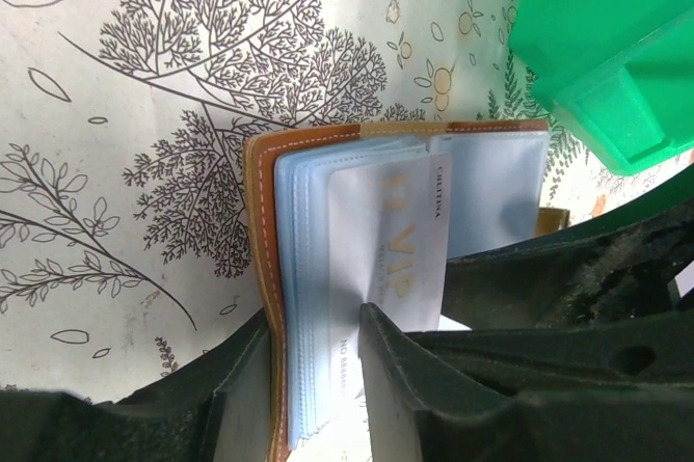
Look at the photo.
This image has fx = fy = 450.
How far in front of the tool tip does the leather cover seen at (271, 144) sit along the approach axis, ignoring sideways offset in m? Answer: approximately 0.011m
lateral offset of the leather cover seen at (271, 144) from the gripper fingers in m? Answer: 0.012m to the left
